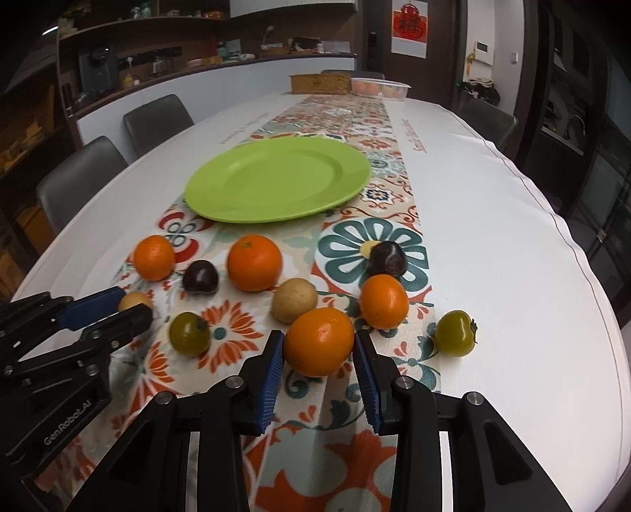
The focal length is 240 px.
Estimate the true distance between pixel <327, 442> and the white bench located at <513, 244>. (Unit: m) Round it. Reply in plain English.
That's roughly 0.26 m.
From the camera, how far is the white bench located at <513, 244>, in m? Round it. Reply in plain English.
It's roughly 0.20 m from the lens.
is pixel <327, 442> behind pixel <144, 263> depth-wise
no
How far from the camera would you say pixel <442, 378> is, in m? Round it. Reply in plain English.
I'd estimate 0.12 m.
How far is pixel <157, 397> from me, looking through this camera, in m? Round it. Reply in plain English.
I'd estimate 0.06 m.
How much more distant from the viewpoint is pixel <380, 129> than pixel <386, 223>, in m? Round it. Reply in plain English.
Something like 0.22 m.
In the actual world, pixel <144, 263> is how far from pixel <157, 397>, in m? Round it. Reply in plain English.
Estimated: 0.13 m.
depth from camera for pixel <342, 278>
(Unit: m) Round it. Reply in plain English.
Pixel <342, 278> sits about 0.18 m away.
